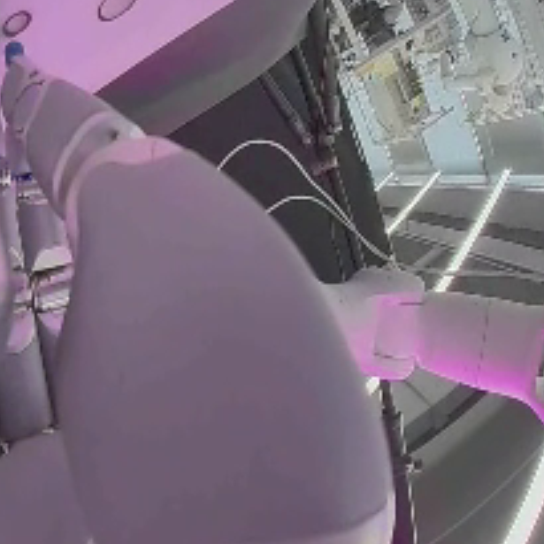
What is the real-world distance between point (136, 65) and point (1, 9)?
0.156m

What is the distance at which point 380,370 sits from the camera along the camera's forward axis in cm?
48.2

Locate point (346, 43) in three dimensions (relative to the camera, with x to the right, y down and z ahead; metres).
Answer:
(0.800, -1.625, 3.185)

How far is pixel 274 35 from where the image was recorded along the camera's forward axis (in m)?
0.439

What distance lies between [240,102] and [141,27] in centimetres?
51.4

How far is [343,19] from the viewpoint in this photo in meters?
2.930

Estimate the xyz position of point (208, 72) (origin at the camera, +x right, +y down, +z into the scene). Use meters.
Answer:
(-0.067, -0.189, 0.402)

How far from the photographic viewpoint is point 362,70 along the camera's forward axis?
3228 mm

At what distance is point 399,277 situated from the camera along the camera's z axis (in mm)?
501

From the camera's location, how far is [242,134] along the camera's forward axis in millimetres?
685

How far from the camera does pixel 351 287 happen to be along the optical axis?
1.594 feet

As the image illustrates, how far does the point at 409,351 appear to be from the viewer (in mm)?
485

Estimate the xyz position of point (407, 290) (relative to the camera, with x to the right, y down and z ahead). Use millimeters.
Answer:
(182, 22, 489)

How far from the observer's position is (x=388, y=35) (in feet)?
10.658

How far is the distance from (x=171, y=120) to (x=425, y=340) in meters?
0.443
